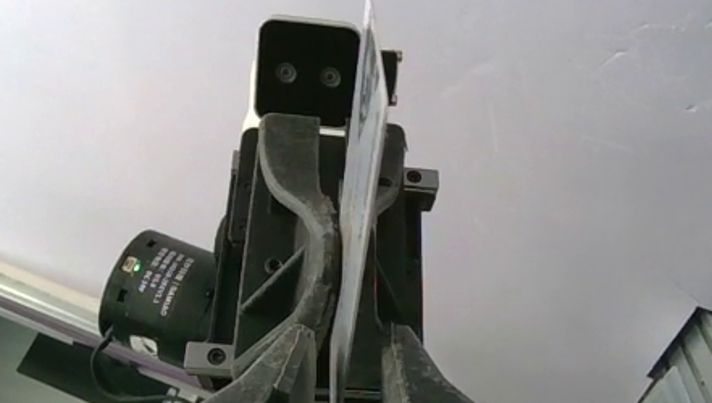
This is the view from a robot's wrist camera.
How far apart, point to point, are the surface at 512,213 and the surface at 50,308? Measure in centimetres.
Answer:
Close to 51.2cm.
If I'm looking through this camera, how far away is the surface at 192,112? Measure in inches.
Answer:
The camera is 27.5in from the surface at 192,112.
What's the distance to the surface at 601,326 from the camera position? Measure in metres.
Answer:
Maybe 0.713m.
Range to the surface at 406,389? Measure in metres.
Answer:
It's 0.101m away.
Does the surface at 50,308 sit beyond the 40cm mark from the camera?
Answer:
Yes
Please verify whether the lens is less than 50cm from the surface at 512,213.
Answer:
No
